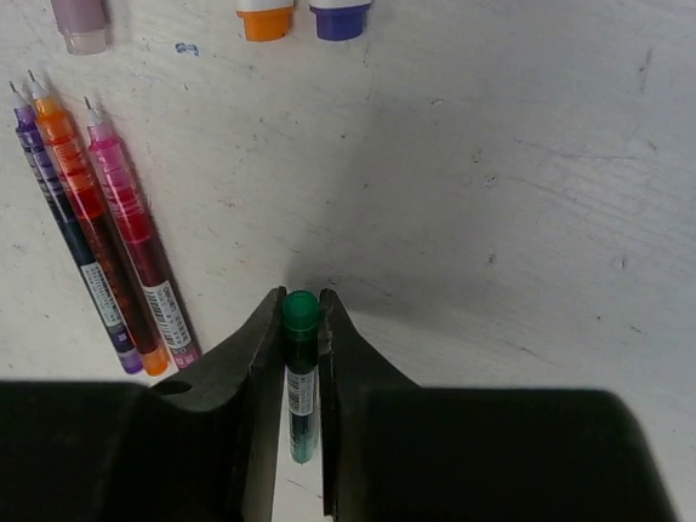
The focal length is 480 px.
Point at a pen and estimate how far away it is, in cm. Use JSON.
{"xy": [112, 166], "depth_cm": 14.5}
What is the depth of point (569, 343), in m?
0.132
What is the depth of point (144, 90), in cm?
13.3
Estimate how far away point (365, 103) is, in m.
0.114
